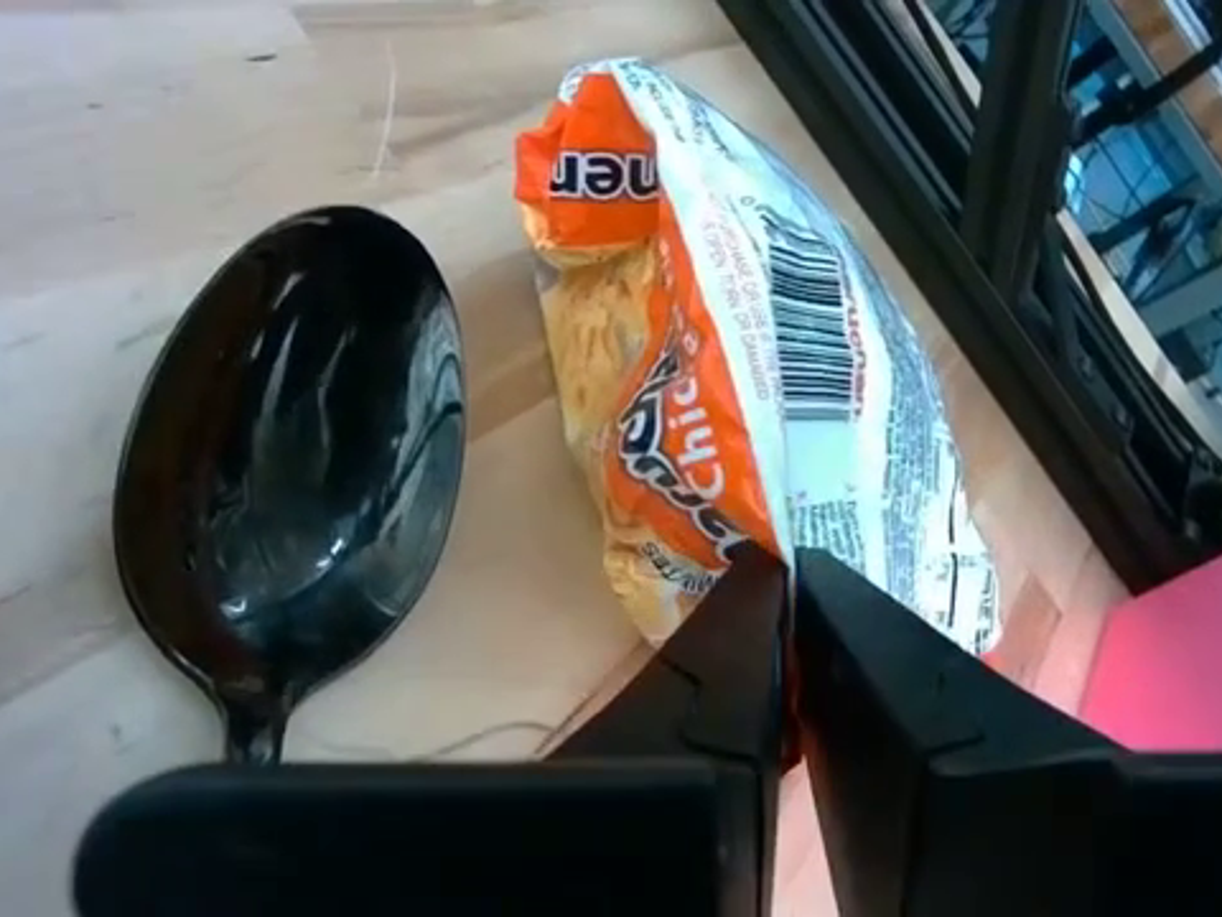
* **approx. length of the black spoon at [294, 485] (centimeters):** 6.4
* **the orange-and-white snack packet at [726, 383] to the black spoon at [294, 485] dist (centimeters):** 5.4
